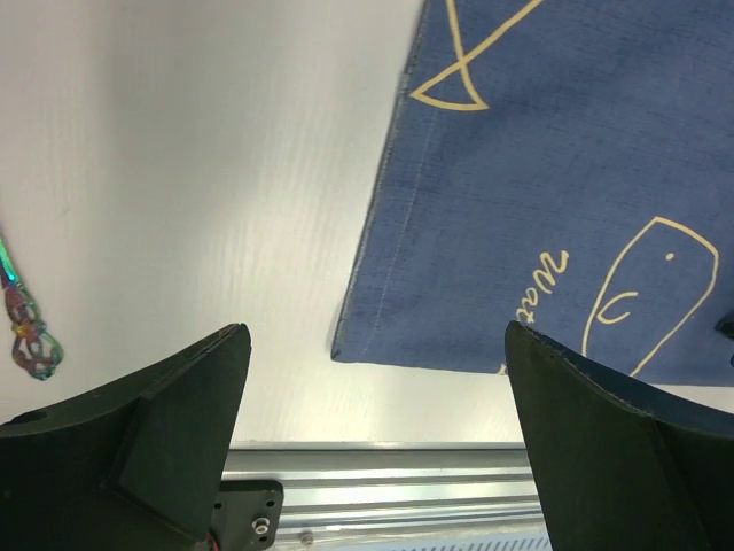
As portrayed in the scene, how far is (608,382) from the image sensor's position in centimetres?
9.2

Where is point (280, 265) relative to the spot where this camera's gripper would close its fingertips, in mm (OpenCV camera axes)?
(-59, -26, 132)

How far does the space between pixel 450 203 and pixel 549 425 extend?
0.197 m

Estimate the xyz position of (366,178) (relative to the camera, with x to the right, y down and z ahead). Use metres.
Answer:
(-0.004, -0.059, 0.272)

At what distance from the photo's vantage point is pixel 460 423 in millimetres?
383

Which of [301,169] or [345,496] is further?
[345,496]

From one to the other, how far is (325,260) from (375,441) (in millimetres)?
170

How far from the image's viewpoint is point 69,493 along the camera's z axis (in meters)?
0.064

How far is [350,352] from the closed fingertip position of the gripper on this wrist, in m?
0.173

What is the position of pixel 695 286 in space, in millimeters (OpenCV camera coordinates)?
(278, 9, 381)

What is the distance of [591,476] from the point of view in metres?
0.089

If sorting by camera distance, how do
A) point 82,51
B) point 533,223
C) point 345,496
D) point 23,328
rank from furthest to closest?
point 345,496
point 533,223
point 23,328
point 82,51

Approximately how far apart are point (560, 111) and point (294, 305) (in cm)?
21.1

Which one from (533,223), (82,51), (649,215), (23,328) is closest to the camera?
(82,51)

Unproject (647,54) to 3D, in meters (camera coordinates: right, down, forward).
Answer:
(0.174, -0.140, 0.280)

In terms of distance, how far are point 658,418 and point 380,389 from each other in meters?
0.283

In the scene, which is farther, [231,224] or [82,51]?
[231,224]

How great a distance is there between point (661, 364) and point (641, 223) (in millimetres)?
159

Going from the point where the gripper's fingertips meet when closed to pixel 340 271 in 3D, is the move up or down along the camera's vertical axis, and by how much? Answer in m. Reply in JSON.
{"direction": "up", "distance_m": 0.022}

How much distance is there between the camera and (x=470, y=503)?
0.434 metres

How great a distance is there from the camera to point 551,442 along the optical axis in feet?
0.359

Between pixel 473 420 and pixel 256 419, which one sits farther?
pixel 473 420

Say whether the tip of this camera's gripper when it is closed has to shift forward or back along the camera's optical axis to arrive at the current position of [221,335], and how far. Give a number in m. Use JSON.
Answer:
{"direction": "back", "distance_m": 0.020}

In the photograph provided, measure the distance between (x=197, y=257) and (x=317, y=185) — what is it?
83mm

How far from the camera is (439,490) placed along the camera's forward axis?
1.355ft

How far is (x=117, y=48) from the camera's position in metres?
0.213

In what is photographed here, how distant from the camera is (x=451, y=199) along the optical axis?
287 millimetres
